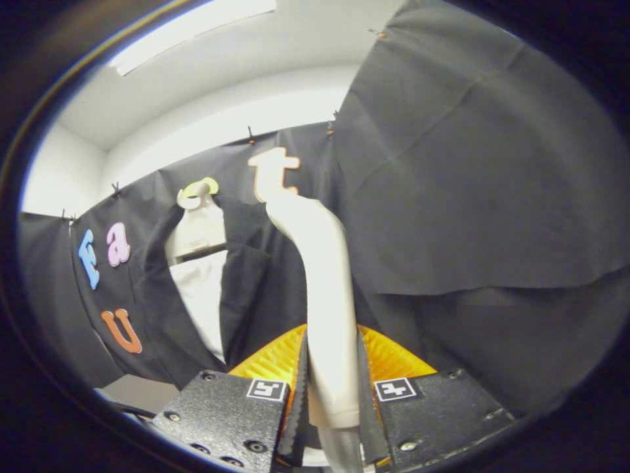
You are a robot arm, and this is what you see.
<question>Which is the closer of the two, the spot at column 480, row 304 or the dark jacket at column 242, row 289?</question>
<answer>Going with the dark jacket at column 242, row 289.</answer>
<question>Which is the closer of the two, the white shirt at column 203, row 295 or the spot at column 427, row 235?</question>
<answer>Going with the white shirt at column 203, row 295.</answer>
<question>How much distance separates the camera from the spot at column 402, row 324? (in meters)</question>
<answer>Estimated at 0.615 meters.</answer>
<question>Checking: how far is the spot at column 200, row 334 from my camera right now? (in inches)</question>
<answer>I'd say 10.0 inches.</answer>
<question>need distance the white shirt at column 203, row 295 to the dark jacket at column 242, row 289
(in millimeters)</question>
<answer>It's about 78 millimeters.</answer>
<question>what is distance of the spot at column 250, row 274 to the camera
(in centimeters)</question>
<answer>It's roughly 27.0 centimeters from the lens.</answer>
